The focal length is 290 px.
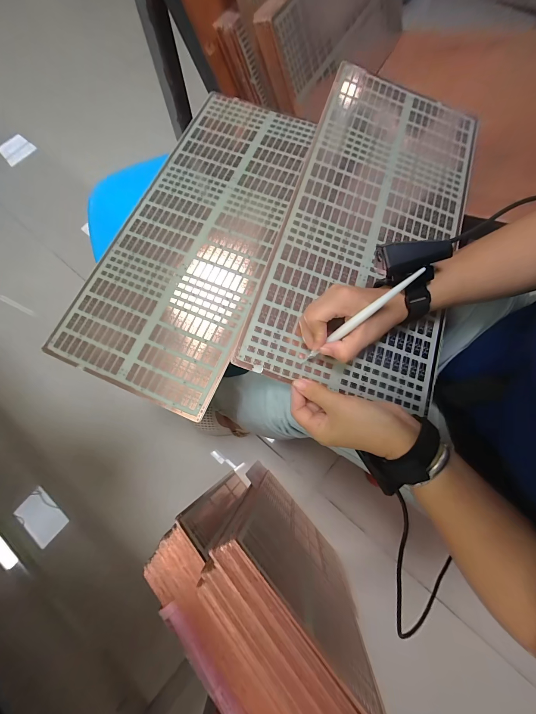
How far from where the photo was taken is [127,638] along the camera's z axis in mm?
614

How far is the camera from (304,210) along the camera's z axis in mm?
383

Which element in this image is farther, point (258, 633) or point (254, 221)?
point (254, 221)

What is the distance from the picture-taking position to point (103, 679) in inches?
22.62

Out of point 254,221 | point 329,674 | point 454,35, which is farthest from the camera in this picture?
point 454,35

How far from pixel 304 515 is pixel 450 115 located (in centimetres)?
84.0

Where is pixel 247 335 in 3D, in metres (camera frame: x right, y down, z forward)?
(-0.024, -0.025, 0.333)

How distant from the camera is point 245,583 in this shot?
1.018 feet

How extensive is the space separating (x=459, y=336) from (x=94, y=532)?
0.968m

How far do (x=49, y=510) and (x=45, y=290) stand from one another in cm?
70.3

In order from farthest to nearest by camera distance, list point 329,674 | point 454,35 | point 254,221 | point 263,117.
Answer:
1. point 454,35
2. point 263,117
3. point 254,221
4. point 329,674

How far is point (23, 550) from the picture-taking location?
2.248 ft

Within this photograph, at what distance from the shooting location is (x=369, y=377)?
0.342 m

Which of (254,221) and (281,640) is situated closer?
(281,640)

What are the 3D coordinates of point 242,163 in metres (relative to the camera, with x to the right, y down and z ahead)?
(-0.041, -0.313, 0.463)

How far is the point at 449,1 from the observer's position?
29.66 inches

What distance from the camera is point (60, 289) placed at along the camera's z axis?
3.127ft

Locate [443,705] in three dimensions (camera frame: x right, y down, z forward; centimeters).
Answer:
(53.1, 105.8, 86.7)

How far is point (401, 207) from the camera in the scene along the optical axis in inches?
16.10

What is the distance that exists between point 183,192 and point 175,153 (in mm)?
79

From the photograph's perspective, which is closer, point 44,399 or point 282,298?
point 282,298

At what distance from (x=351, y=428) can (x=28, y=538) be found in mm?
878

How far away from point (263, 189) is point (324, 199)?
0.377 feet
